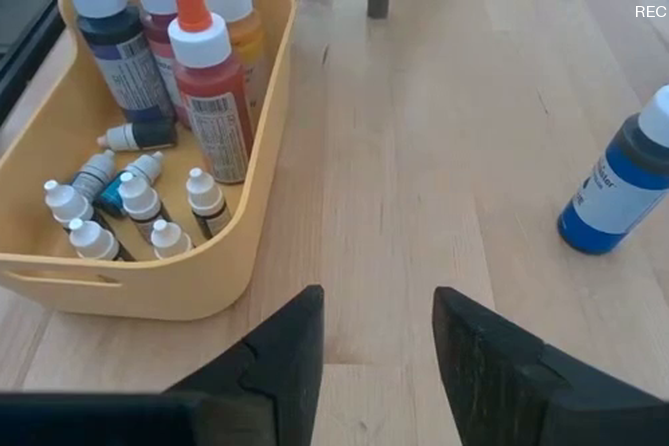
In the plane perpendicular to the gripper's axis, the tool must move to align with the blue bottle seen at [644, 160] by 12.1 centimeters to the right and 2.2 centimeters up.
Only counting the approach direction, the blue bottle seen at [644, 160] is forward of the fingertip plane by 9.4 centimeters.
